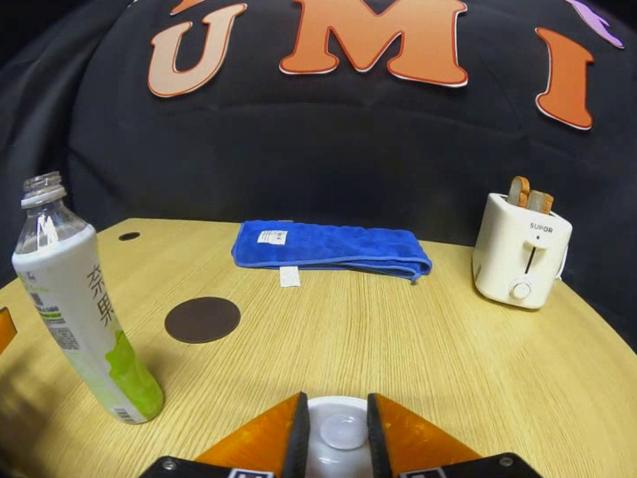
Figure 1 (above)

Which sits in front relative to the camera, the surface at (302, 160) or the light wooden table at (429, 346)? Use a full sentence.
Between the surface at (302, 160) and the light wooden table at (429, 346), the one more in the foreground is the light wooden table at (429, 346).
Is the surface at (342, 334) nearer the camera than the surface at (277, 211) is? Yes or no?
yes
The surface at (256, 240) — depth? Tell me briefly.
The depth of the surface at (256, 240) is 53.2 centimeters.
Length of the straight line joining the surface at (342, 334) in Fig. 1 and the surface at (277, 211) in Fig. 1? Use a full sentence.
The distance from the surface at (342, 334) in Fig. 1 to the surface at (277, 211) in Fig. 1 is 42.9 centimeters.
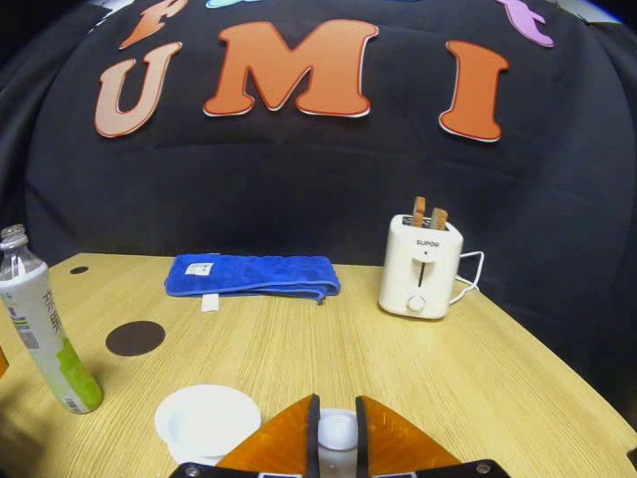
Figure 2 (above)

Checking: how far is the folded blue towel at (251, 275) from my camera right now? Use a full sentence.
The distance between the lens and the folded blue towel at (251, 275) is 57.2 centimeters.
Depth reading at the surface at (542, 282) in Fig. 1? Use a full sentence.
The image puts the surface at (542, 282) in Fig. 1 at a depth of 34.6 centimeters.
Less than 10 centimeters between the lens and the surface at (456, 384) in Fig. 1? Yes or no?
no
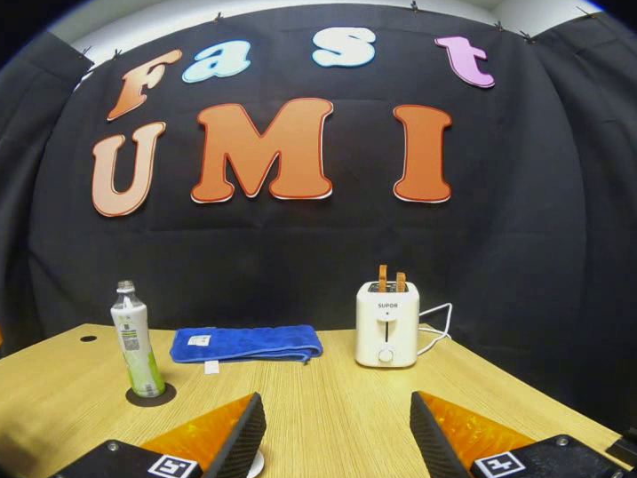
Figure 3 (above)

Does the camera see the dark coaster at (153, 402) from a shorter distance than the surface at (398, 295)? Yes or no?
yes
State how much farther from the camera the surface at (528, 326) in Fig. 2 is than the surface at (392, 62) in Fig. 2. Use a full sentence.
The depth gap between the surface at (392, 62) in Fig. 2 and the farther surface at (528, 326) in Fig. 2 is 10.2 centimeters.
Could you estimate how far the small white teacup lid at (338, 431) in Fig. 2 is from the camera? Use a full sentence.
Along the camera's viewing axis, the small white teacup lid at (338, 431) in Fig. 2 is 10.2 centimeters out.
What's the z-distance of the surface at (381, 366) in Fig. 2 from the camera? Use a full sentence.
The distance between the lens and the surface at (381, 366) in Fig. 2 is 33.0 centimeters.
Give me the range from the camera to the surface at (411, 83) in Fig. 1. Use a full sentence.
Along the camera's viewing axis, the surface at (411, 83) in Fig. 1 is 49.1 centimeters out.
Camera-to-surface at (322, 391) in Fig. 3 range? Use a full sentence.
The range from the camera to the surface at (322, 391) in Fig. 3 is 43.1 centimeters.
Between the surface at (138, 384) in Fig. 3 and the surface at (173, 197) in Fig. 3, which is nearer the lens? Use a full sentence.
Weighing the surface at (173, 197) in Fig. 3 against the surface at (138, 384) in Fig. 3 for camera distance, the nearer is the surface at (138, 384) in Fig. 3.
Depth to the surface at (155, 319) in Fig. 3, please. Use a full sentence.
The z-distance from the camera to the surface at (155, 319) in Fig. 3 is 72.3 centimeters.
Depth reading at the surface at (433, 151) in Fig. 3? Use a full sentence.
From where the picture was taken, the surface at (433, 151) in Fig. 3 is about 73.9 centimeters away.
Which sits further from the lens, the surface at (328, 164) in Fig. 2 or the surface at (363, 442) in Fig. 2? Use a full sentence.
Of the surface at (363, 442) in Fig. 2 and the surface at (328, 164) in Fig. 2, the camera is farther from the surface at (328, 164) in Fig. 2.
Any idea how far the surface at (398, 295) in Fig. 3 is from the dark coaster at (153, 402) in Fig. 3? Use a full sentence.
As the crow flies, the surface at (398, 295) in Fig. 3 to the dark coaster at (153, 402) in Fig. 3 is 50.7 centimeters.
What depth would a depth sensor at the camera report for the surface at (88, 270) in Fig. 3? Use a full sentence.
Looking through the camera, the surface at (88, 270) in Fig. 3 is about 69.4 centimeters away.
